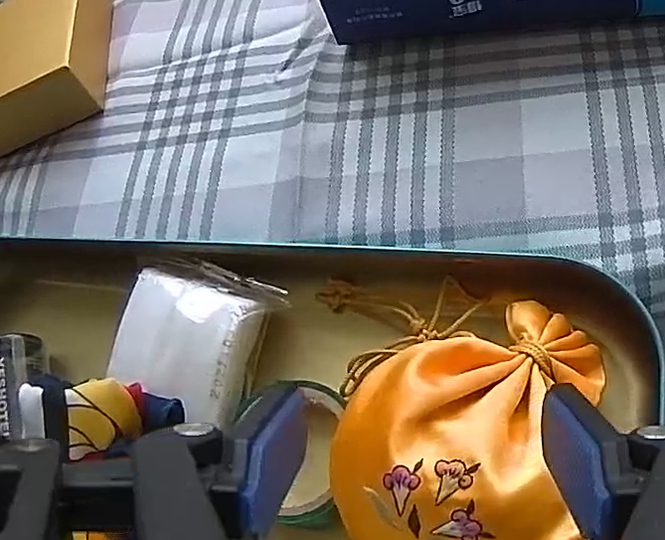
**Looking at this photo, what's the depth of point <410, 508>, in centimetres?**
18.7 cm.

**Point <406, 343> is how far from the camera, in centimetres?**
24.6 cm.

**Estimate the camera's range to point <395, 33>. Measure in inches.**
11.6 in.

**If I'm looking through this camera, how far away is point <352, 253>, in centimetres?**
24.5 cm.

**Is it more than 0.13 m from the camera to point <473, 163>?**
Yes.

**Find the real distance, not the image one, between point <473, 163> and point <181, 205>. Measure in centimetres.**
12.1 cm.

